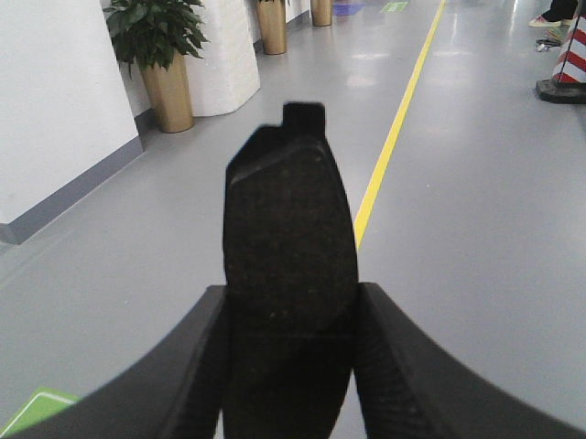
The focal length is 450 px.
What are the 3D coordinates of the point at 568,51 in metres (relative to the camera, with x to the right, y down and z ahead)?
(1.731, -0.961, 2.856)

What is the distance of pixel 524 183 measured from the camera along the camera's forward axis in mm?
2138

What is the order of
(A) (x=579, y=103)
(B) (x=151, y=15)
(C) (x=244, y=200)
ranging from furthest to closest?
(A) (x=579, y=103) → (B) (x=151, y=15) → (C) (x=244, y=200)

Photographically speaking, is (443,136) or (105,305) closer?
(105,305)

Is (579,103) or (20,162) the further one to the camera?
(579,103)

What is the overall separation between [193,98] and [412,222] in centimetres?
197.8

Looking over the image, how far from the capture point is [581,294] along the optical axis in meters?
1.507

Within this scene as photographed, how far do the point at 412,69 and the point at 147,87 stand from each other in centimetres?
216.7

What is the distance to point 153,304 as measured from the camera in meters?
1.652

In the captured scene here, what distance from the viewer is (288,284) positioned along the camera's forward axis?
0.392 feet

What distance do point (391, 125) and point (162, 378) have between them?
289.9 cm

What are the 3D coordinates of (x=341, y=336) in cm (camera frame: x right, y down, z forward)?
(1.3, 3.5, 12.2)

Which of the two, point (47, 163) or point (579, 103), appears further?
point (579, 103)

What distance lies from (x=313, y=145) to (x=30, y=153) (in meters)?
2.344

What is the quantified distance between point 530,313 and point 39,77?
88.30 inches

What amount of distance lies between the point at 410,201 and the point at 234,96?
5.787ft

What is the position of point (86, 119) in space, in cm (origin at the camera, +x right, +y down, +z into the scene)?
(-108.3, -44.9, 239.8)

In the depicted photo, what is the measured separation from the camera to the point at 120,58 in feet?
9.012

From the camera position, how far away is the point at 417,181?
2238mm

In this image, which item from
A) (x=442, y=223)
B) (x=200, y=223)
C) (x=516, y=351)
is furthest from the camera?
(x=200, y=223)

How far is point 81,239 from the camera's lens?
6.848 feet

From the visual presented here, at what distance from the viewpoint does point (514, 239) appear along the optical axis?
1788mm

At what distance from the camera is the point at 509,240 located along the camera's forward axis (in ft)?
5.856
